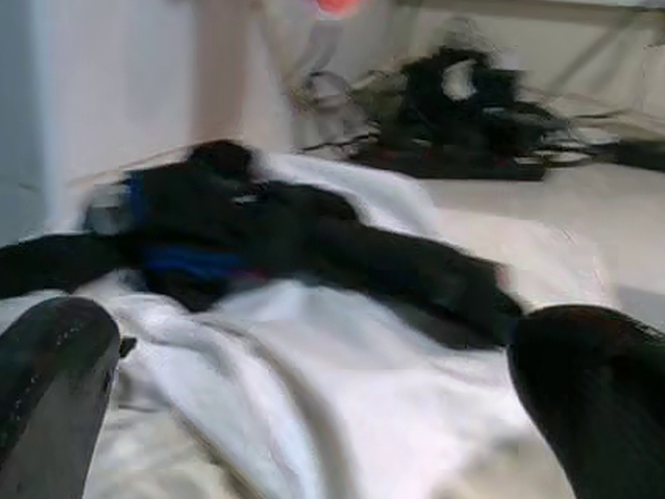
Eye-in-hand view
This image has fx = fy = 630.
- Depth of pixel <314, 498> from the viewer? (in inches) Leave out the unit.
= 9.0
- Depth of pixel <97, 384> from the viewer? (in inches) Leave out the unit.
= 3.5
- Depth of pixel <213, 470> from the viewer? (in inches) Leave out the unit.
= 9.4
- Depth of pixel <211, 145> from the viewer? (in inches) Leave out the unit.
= 13.9
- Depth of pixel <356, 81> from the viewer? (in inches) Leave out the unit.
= 34.0
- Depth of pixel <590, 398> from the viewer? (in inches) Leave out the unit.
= 3.4
